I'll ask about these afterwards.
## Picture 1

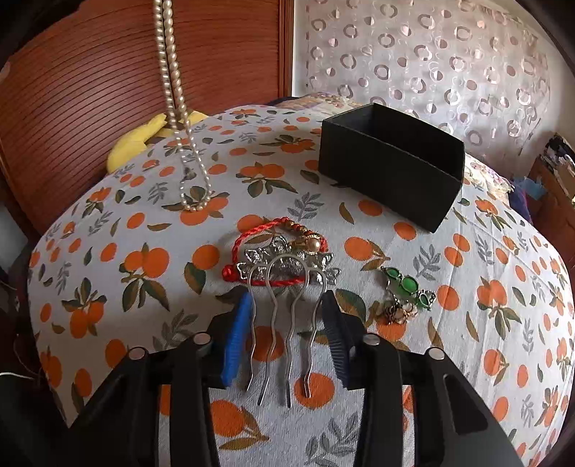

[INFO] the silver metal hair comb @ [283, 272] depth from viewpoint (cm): 13.9
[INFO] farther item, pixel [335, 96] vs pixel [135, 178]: pixel [335, 96]
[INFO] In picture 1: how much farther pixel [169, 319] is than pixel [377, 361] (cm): 5.6
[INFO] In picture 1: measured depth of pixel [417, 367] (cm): 6.1
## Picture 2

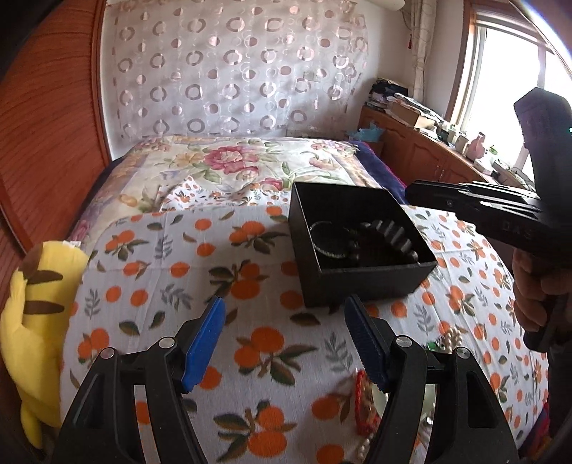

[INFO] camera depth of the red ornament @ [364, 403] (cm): 12.1
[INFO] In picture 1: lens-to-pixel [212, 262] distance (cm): 14.7
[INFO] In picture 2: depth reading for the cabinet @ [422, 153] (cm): 130.3
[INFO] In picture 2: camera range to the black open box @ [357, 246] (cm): 23.7
